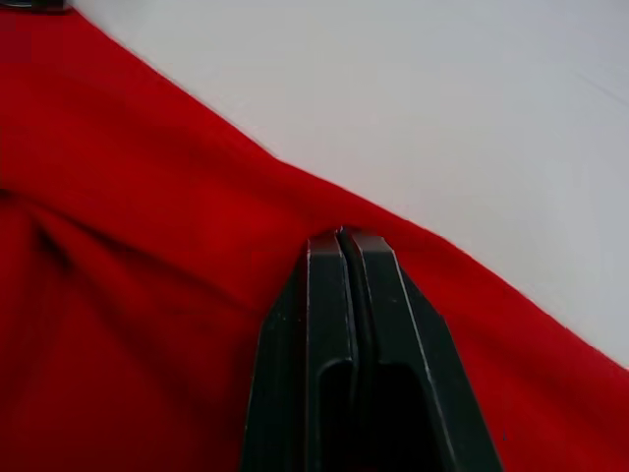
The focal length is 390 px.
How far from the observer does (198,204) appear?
98mm

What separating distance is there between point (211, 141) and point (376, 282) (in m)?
0.07

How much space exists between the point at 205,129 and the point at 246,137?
1.2 cm

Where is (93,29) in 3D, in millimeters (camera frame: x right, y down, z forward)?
(-81, -74, 138)

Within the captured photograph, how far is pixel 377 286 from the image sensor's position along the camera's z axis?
6.5 centimetres

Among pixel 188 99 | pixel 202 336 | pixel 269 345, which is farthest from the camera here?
pixel 188 99

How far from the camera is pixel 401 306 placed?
0.06m

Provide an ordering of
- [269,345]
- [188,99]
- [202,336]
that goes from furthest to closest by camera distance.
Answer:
[188,99] → [202,336] → [269,345]

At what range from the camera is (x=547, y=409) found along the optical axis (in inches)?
3.28

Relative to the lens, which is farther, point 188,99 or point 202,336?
point 188,99

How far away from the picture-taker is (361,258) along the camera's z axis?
0.229 ft

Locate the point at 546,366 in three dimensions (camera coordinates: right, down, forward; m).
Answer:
(0.052, 0.030, 0.085)

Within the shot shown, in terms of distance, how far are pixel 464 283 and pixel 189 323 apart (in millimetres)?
68

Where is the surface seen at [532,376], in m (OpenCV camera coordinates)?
(0.049, 0.032, 0.086)

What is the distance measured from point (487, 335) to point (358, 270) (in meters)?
0.04

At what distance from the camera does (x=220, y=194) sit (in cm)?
10.1

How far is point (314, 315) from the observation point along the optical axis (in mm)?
61

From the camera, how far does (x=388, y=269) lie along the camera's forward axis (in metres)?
0.07

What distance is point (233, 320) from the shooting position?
8.7 cm

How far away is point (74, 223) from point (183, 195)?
0.083ft

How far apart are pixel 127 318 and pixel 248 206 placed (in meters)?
0.04
